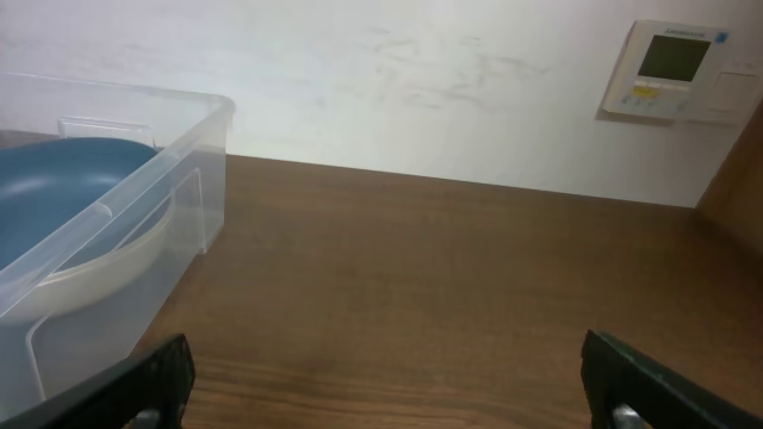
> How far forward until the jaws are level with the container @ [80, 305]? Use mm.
93 mm along the approach axis.
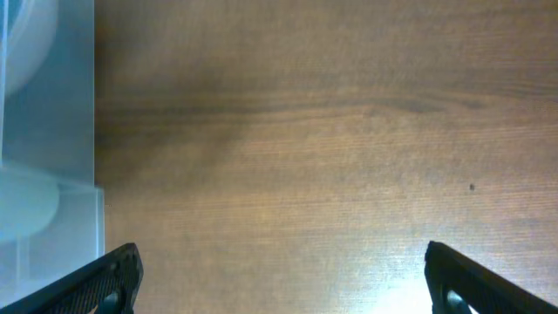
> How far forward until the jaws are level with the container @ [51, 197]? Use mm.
92 mm along the approach axis.
